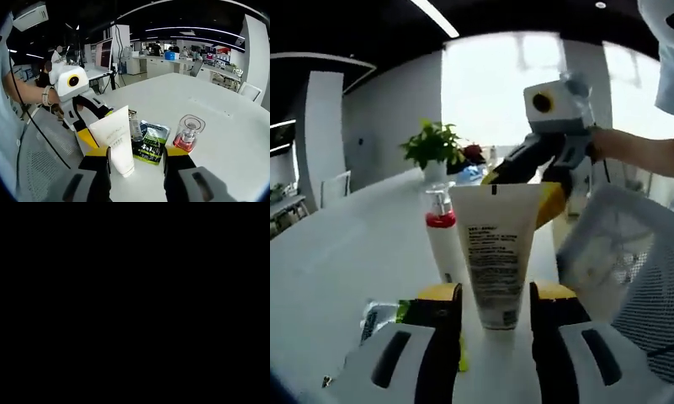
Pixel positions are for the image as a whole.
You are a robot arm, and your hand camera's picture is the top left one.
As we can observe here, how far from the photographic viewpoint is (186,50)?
4.57 metres

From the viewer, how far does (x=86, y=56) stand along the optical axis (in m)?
4.50

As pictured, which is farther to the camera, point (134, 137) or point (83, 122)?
point (134, 137)

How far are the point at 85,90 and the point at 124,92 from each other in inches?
17.47

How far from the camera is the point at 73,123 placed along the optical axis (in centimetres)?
15.6

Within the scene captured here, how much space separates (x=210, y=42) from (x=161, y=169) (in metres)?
6.38

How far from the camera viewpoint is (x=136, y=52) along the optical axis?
3603mm

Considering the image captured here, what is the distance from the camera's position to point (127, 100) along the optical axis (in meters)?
0.55

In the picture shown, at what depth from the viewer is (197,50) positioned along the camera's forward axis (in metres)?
4.09

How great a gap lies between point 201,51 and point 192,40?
113.8 cm

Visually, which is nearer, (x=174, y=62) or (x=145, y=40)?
(x=174, y=62)

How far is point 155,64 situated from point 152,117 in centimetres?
281.0

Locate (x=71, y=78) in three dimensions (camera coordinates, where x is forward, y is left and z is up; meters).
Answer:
(0.159, 0.122, 0.045)

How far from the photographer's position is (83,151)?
0.26 meters

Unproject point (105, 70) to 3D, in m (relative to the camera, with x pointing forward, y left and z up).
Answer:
(0.671, 0.213, 0.221)

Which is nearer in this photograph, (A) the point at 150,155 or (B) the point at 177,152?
(B) the point at 177,152

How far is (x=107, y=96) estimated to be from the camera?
60.6 cm

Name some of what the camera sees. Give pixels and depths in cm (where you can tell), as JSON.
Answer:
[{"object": "slim small bottle", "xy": [135, 127], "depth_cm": 31.8}, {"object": "tube", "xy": [116, 143]}]
